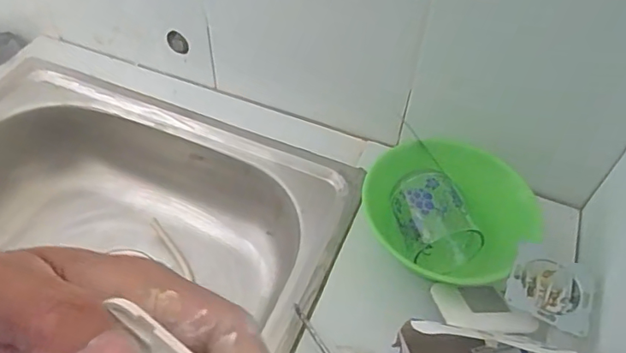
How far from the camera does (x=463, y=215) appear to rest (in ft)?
1.606

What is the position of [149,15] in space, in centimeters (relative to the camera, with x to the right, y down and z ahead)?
(-20.5, -20.0, 64.5)

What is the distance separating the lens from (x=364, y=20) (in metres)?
0.558

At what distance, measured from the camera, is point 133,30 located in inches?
26.70

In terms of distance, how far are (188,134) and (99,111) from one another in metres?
0.126

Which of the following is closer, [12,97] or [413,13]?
[413,13]

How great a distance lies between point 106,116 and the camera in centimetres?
66.3

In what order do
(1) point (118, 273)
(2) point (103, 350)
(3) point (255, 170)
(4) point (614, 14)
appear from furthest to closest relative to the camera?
(3) point (255, 170) → (4) point (614, 14) → (1) point (118, 273) → (2) point (103, 350)

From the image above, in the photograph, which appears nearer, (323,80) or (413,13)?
(413,13)

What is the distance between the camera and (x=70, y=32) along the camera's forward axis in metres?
0.727

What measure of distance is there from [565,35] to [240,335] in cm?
45.3

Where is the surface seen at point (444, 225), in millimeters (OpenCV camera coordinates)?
(122, 46, 481)

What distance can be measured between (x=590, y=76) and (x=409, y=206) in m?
0.223

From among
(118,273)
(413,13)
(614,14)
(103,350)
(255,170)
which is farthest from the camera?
(255,170)

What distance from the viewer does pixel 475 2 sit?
496 millimetres

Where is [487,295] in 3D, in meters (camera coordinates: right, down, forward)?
(0.168, 0.114, 0.497)

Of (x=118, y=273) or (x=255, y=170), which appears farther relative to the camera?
(x=255, y=170)

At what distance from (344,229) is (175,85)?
33.1 cm

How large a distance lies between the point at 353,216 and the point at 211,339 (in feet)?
1.255

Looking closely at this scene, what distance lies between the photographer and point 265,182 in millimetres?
617

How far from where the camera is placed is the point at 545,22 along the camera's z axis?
48.5 cm

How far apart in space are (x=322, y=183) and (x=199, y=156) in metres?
0.163

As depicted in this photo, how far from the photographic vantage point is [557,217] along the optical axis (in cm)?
60.0
